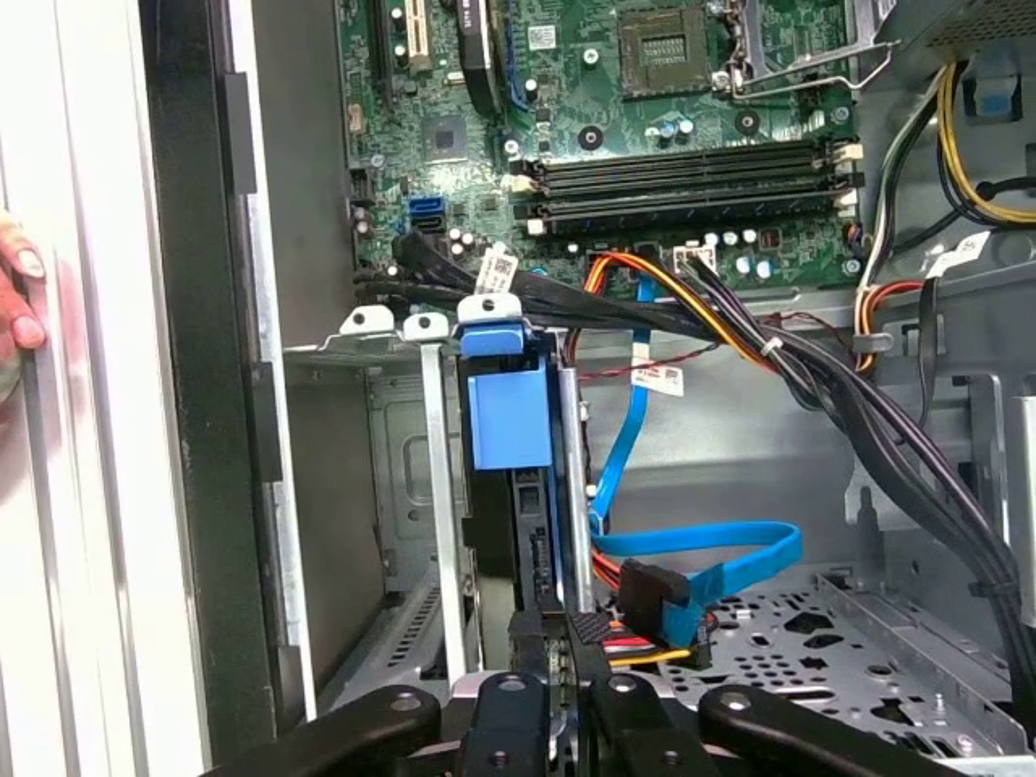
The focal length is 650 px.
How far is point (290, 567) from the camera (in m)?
0.171
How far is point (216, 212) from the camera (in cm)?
16.3
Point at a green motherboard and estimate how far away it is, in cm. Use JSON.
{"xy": [606, 80], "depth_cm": 31.1}
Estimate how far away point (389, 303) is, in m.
0.306
